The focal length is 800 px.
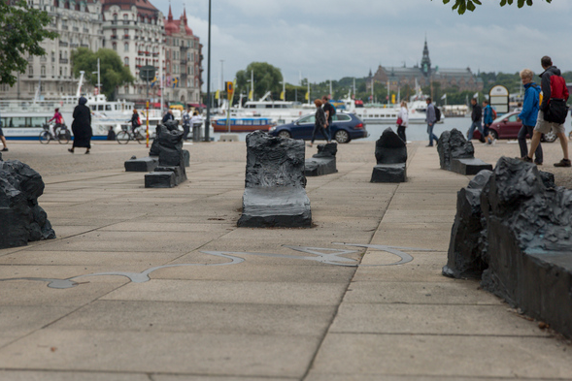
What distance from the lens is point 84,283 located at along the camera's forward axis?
5.01 m

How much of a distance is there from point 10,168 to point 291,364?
4.18m

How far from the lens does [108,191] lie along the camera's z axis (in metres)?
12.6

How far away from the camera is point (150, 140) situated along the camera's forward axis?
45302mm

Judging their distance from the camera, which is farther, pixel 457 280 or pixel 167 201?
pixel 167 201

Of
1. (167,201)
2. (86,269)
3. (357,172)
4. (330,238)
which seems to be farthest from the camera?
(357,172)

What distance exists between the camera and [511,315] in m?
4.18

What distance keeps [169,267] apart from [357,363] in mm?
2594

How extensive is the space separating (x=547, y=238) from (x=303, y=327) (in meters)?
1.39

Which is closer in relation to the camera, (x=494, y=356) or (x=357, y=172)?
(x=494, y=356)

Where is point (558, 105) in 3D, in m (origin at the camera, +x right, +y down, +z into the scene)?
(4.74, -1.48, 14.04)

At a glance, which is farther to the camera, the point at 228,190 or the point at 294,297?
the point at 228,190

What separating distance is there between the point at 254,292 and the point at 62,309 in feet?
3.67

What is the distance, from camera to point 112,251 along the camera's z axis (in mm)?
6367

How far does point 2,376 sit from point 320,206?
23.3ft

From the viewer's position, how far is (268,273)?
17.5 feet

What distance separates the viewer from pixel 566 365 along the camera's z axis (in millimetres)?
3301

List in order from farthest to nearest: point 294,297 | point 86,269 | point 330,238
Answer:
point 330,238
point 86,269
point 294,297

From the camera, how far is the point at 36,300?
4.52 meters

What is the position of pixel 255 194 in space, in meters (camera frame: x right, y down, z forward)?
(-0.33, 0.04, 8.66)

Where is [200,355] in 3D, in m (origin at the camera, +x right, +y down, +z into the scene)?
(-0.36, 0.70, 3.38)

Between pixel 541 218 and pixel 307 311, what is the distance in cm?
137

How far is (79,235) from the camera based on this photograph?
7.37 m
